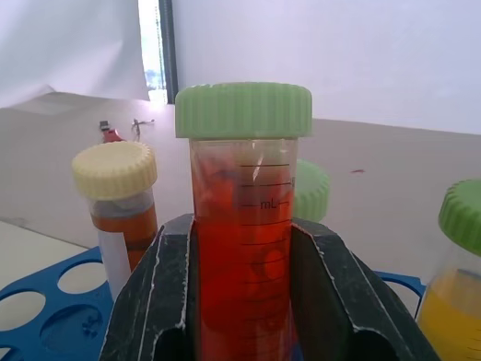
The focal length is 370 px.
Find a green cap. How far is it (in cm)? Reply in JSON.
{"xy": [235, 110], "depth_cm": 7.7}
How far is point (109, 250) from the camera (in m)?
0.15
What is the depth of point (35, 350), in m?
0.14
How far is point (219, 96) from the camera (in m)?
0.08
